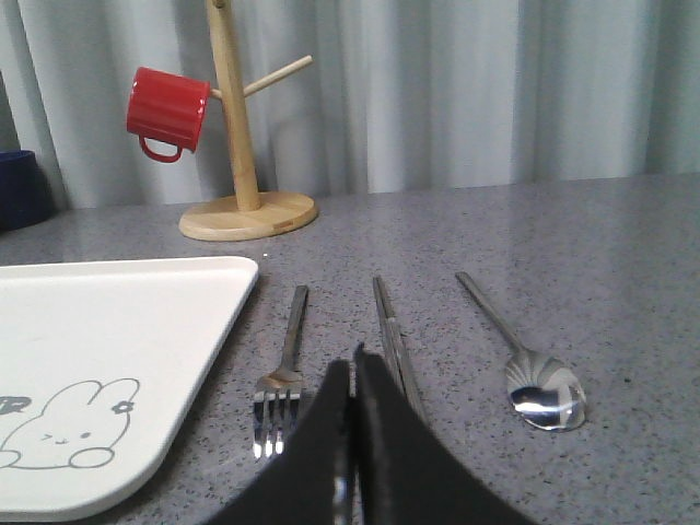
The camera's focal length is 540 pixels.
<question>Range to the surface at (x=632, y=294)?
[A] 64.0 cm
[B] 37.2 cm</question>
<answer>[B] 37.2 cm</answer>
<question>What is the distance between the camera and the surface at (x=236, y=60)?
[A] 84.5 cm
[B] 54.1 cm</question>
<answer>[B] 54.1 cm</answer>
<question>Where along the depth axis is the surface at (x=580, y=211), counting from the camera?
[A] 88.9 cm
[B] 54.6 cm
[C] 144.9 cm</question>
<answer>[B] 54.6 cm</answer>
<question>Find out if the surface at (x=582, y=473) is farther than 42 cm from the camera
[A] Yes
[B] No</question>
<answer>[B] No</answer>
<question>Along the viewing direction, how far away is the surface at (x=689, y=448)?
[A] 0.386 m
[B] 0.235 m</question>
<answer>[B] 0.235 m</answer>
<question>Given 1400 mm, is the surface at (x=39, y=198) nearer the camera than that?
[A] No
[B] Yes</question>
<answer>[B] Yes</answer>
